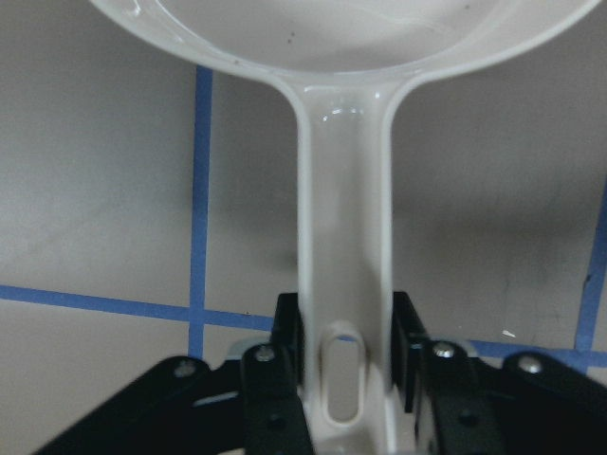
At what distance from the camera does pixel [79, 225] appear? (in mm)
291 millimetres
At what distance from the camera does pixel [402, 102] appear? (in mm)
265 millimetres
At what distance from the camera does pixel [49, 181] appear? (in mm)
291 millimetres
